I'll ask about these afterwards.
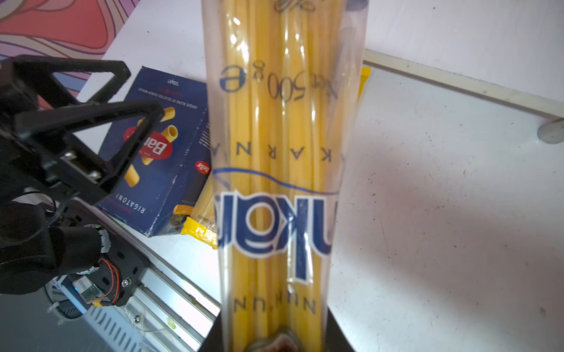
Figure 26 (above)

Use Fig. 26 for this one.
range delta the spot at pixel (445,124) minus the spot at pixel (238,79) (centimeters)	21.6
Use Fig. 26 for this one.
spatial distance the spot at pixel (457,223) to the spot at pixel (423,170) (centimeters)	7.0
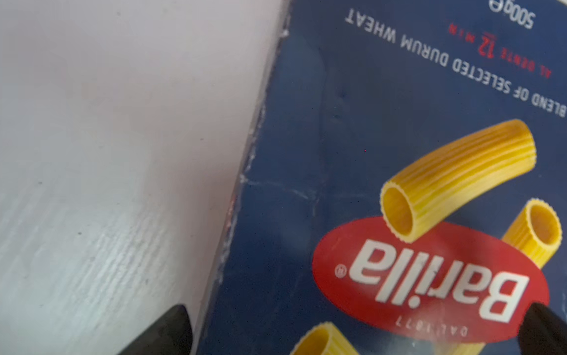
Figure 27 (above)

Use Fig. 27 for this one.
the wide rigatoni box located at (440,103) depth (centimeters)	9.6
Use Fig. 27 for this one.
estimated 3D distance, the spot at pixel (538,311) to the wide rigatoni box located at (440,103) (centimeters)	6.0
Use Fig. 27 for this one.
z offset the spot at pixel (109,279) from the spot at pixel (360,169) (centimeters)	6.7
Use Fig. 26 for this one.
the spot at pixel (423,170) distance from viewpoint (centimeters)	26.2
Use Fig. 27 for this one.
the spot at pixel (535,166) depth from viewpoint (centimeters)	10.1
